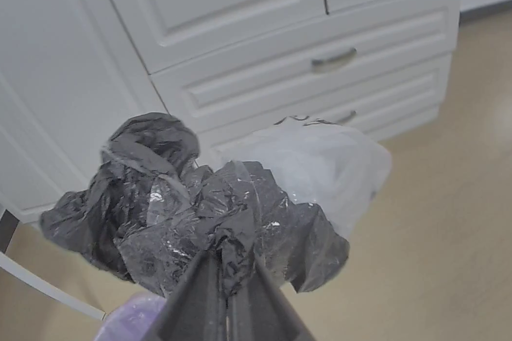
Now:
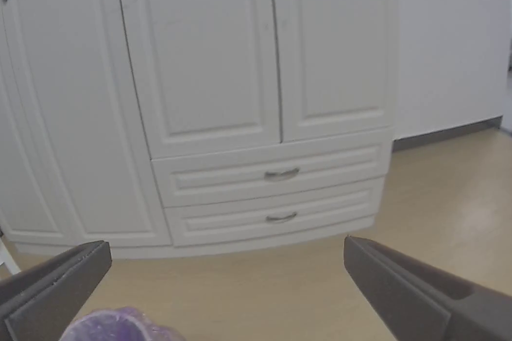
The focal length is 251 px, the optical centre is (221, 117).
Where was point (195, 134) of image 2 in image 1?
[202, 23]
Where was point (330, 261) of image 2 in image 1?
[400, 166]
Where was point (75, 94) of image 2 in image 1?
[25, 17]
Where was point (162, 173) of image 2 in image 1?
[170, 91]
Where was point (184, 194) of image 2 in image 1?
[206, 114]
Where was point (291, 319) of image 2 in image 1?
[373, 249]
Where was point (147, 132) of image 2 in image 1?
[135, 38]
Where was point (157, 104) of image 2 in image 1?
out of view
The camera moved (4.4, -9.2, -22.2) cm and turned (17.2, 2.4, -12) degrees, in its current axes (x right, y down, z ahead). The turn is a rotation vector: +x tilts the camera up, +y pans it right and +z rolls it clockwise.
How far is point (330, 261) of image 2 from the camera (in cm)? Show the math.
Same point in image 1: (400, 166)
Lens distortion: too large to triangulate
Depth ≈ 79.2 cm
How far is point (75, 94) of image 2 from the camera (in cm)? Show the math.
Same point in image 1: (25, 17)
Lens distortion: too large to triangulate
Depth ≈ 68.1 cm
